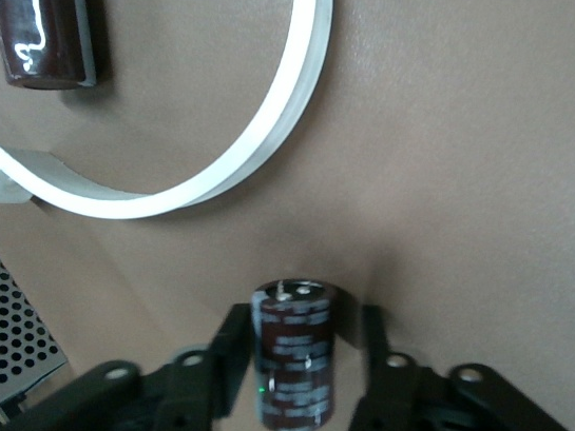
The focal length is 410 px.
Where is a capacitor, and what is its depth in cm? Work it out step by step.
Position in the image: (293, 355)
Edge pixels: (255, 357), (332, 357)
Span in pixels = 332 − 255 = 77 px
Physical span ≈ 2.7 cm
Distance from the camera = focal length × physical span / span in pixels = 410 × 2.7 / 77 = 14.4 cm
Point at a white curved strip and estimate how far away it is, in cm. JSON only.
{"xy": [253, 156], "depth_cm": 14.0}
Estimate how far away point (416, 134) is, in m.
0.145
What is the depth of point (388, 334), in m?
0.156
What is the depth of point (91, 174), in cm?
17.7
